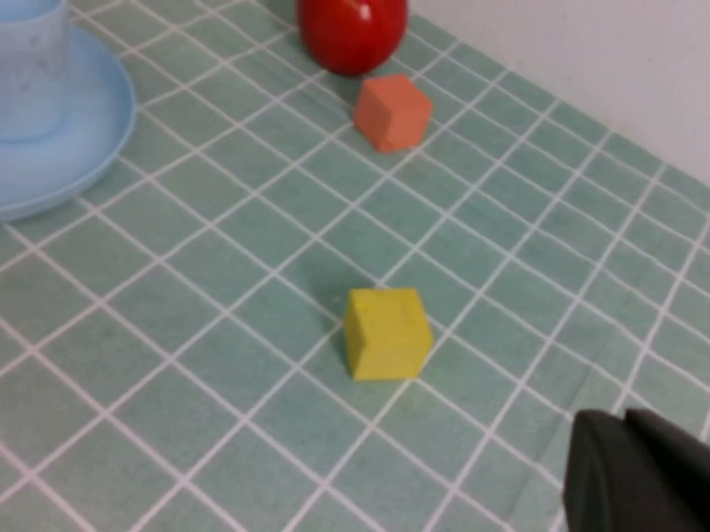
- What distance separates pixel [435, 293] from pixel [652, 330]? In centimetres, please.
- Approx. 13.9 centimetres
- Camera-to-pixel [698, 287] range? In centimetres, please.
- Approx. 44.9 centimetres
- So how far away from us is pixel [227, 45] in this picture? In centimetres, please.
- Approx. 48.7 centimetres
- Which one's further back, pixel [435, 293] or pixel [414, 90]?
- Pixel [414, 90]
